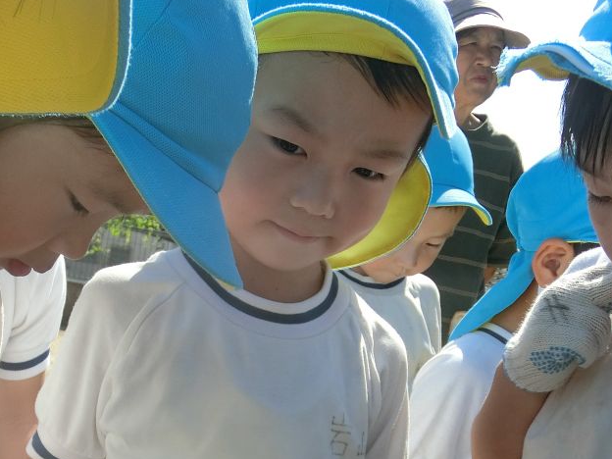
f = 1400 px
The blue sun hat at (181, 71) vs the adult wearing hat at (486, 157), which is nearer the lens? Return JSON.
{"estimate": "blue sun hat"}
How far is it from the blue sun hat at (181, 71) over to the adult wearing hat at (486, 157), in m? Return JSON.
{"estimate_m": 1.47}
